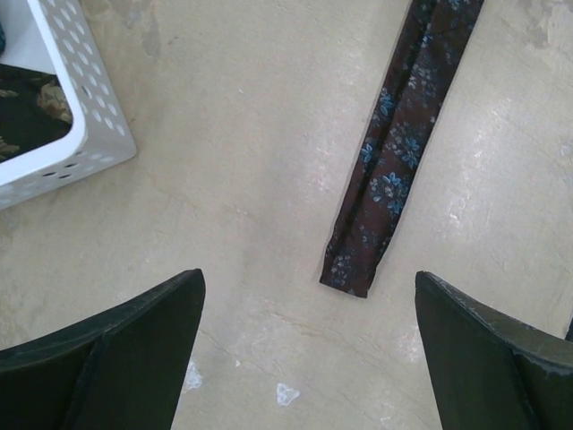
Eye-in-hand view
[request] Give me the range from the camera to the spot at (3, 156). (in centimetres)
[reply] 26.2 cm
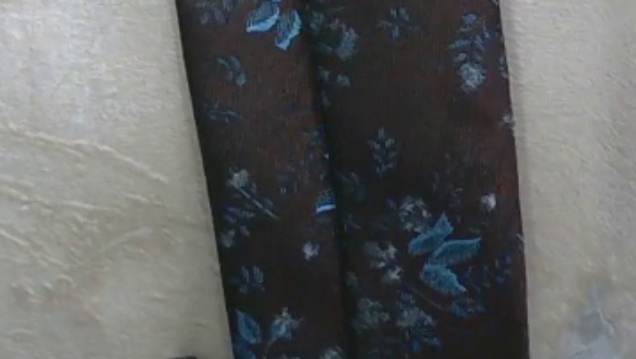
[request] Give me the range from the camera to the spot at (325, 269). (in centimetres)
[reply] 14.4 cm
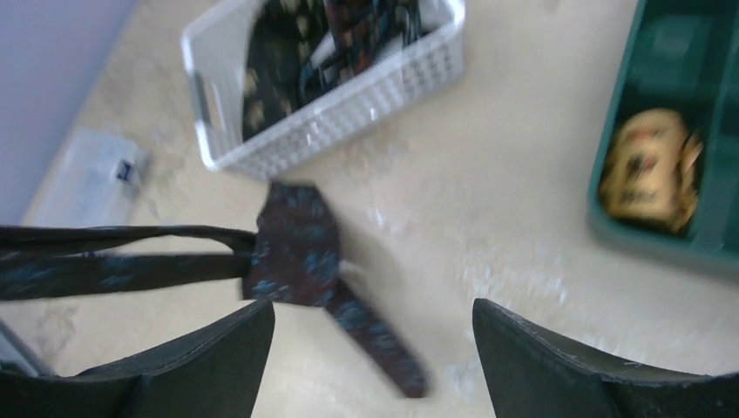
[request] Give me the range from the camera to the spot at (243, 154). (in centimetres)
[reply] 38.2 cm
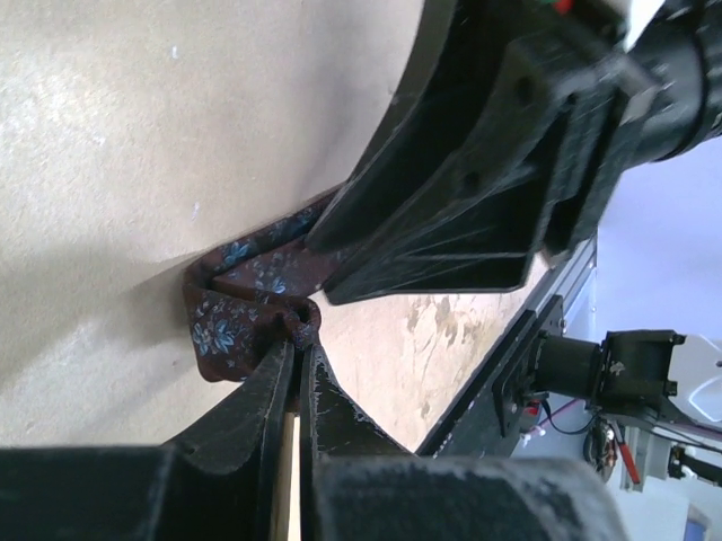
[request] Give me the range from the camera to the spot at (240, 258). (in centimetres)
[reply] 20.4 cm
